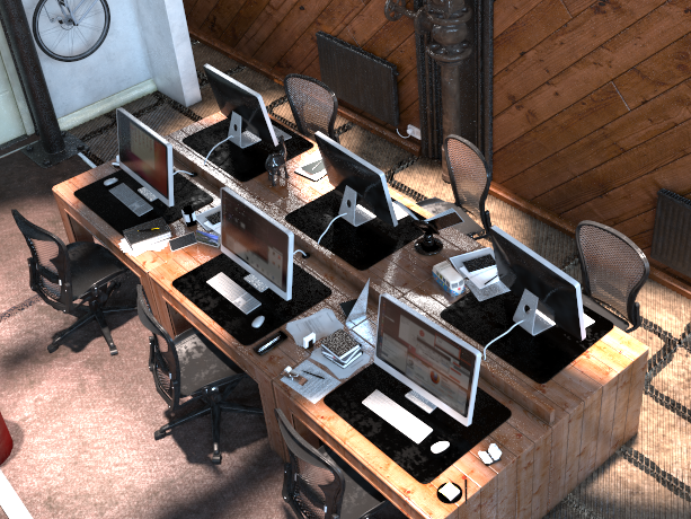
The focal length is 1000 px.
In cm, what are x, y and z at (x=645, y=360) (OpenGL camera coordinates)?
(177, -60, -580)

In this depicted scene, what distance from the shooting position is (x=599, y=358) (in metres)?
5.74

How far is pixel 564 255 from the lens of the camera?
25.0 ft

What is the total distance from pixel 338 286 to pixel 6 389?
7.96ft

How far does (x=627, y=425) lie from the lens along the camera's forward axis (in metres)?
6.07

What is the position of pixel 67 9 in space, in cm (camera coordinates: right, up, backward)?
(-249, 225, -913)

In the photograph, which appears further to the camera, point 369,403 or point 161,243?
point 161,243

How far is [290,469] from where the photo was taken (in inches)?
217

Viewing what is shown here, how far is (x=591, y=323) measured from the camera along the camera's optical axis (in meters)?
5.93

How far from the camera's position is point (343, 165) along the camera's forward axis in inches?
263

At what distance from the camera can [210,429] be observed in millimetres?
6579

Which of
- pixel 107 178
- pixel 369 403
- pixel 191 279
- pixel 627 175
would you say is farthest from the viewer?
pixel 107 178

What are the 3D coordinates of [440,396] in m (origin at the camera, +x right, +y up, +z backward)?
(0.51, -0.74, -5.40)

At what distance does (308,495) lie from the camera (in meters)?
5.34

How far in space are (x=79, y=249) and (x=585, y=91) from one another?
3.80 meters

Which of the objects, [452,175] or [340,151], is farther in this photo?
[452,175]

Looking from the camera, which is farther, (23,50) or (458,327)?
(23,50)

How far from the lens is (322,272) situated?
6549 millimetres

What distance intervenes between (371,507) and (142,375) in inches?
89.7

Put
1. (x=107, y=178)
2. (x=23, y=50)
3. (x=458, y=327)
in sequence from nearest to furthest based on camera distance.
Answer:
(x=458, y=327)
(x=107, y=178)
(x=23, y=50)

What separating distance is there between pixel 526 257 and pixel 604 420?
107cm

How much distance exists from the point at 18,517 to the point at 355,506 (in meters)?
1.78

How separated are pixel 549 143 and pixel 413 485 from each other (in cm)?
334
